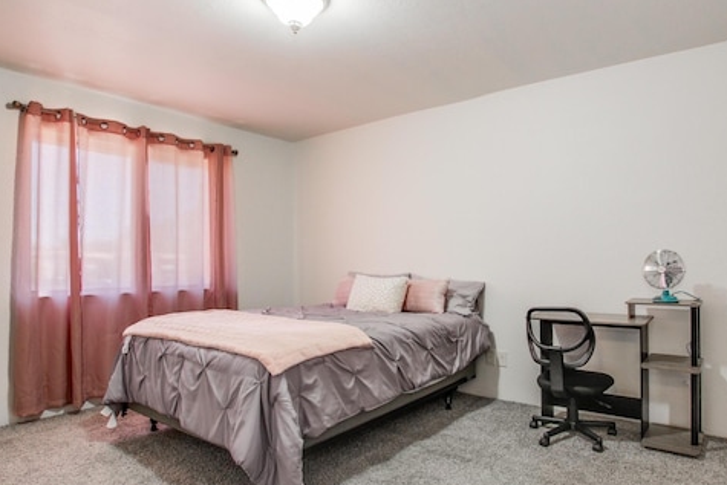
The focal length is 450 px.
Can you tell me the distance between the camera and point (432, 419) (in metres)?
3.10

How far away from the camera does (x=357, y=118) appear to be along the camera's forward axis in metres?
4.44

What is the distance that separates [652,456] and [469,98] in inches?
116

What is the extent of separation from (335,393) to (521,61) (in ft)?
8.21

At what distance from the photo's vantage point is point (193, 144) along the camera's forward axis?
439 cm

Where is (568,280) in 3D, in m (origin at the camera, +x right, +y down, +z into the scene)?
(1.54, 0.29, 3.21)

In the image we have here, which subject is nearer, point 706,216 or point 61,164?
point 706,216

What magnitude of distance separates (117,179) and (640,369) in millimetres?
4168

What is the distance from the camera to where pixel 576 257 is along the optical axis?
3184 mm

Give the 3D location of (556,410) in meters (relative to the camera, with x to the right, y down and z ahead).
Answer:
(1.44, 1.26, 3.14)

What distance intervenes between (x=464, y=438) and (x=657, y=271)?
1.58 m

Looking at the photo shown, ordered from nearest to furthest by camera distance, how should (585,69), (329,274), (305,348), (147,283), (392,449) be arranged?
(305,348)
(392,449)
(585,69)
(147,283)
(329,274)

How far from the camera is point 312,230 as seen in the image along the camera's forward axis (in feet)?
16.8

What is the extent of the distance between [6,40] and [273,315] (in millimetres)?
2330

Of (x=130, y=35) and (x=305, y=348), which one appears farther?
(x=130, y=35)

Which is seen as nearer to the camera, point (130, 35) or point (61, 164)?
point (130, 35)

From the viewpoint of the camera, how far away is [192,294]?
4.30m

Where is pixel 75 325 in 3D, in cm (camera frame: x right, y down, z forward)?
(-212, 63, 354)

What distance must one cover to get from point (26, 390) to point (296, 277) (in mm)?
2605

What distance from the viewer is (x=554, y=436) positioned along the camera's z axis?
8.73 ft

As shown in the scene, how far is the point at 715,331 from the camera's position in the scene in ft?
8.45

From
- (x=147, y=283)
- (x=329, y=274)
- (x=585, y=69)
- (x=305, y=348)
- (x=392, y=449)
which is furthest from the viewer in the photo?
(x=329, y=274)

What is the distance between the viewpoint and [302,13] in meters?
2.40
